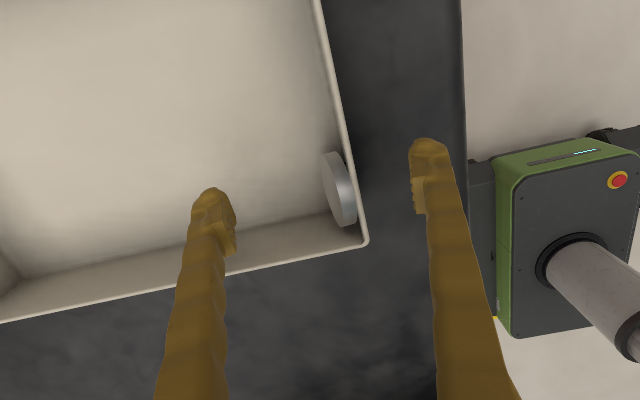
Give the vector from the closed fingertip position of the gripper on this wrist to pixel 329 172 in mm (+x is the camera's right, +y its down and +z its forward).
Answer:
(6, -6, 0)

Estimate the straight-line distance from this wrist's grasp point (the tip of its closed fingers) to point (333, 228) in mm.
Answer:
37

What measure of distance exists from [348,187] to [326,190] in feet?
0.124

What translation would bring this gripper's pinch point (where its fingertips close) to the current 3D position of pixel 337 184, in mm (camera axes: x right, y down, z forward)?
(10, 1, -8)

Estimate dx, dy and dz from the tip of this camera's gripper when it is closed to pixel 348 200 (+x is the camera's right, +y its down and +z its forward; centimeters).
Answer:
(1.6, 0.9, -0.7)

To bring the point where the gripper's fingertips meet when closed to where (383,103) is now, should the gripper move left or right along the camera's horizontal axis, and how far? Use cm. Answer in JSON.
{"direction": "right", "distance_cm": 3.9}

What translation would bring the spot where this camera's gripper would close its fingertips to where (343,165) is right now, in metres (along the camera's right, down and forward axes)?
(0.013, -0.009, -0.005)

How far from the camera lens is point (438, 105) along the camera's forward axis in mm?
192

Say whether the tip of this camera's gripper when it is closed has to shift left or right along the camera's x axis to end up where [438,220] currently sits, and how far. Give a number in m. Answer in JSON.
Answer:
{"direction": "right", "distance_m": 0.039}

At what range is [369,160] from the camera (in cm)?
20.7

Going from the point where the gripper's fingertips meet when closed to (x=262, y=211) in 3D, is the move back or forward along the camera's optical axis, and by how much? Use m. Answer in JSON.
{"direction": "forward", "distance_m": 0.046}

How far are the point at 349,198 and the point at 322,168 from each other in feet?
0.116

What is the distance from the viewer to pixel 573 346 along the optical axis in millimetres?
1412

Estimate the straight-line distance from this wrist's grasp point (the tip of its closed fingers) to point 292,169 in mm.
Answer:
39

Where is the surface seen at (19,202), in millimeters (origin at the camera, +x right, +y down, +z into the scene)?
(-202, 2, 213)

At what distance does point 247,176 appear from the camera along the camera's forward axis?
20.8 cm

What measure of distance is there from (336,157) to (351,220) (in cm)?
3.6

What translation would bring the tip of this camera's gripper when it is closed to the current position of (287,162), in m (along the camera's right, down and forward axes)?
(-0.020, -0.015, 0.031)

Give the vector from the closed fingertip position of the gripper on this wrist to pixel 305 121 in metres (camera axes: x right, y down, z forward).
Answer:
(-0.008, -0.039, 0.020)

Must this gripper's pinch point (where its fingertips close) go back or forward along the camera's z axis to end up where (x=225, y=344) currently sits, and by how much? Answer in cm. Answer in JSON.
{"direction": "back", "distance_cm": 8.1}
